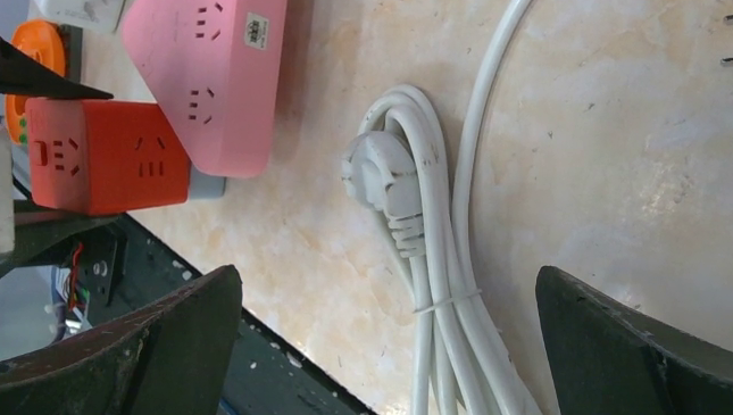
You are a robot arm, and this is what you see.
What's the range from the camera to the surface at x=677, y=41? Answer: About 16.0 centimetres.
Check whether the distance from the camera to the surface at x=596, y=364 exceeds 8 centimetres. Answer: Yes.
farther from camera: the surface at x=474, y=121 than the surface at x=67, y=193? Answer: No.
Of the two, the surface at x=508, y=357 and the surface at x=56, y=388, which is closest to the camera? Answer: The surface at x=56, y=388.
Range to the surface at x=500, y=347? Answer: About 19.0 centimetres.
